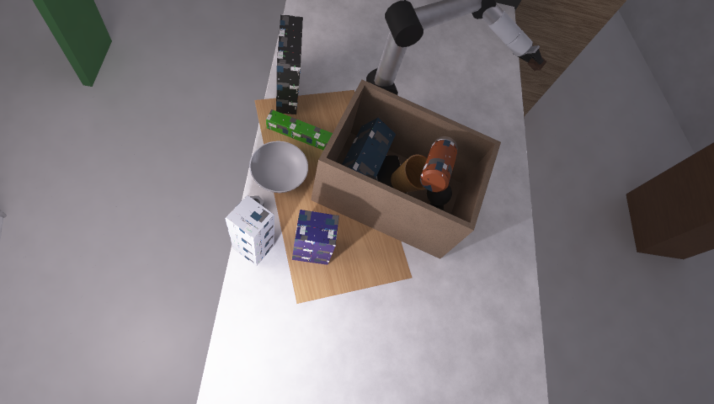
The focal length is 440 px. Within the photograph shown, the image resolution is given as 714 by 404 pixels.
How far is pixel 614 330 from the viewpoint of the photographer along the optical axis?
7.211 feet

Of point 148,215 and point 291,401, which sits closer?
point 291,401

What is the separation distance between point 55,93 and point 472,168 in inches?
83.18

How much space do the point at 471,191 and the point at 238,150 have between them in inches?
57.50

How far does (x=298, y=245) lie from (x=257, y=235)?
0.394 feet

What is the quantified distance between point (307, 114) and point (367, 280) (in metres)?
0.516

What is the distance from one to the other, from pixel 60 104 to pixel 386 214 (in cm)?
194.9

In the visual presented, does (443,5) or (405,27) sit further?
(443,5)

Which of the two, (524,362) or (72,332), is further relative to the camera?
(72,332)

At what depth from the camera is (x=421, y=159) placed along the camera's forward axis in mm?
1111

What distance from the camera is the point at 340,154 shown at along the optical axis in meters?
1.257

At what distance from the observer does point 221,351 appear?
3.275ft

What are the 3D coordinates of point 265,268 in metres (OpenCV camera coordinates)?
(-0.225, 0.163, 1.092)

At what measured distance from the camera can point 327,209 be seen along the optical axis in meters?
1.185

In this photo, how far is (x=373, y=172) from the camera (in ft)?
3.650

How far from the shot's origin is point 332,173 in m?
1.019

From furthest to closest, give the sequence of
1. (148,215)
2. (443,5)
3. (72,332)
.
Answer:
(148,215) → (72,332) → (443,5)

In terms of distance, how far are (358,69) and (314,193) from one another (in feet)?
1.594

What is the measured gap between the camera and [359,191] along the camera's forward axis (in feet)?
3.407

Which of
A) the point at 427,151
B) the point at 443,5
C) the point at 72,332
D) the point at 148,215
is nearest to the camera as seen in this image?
the point at 443,5

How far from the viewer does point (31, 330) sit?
1.763 meters

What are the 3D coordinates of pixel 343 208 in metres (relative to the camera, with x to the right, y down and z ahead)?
(-0.036, 0.016, 1.151)

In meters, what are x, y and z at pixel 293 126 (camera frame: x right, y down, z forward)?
(-0.175, -0.207, 1.218)
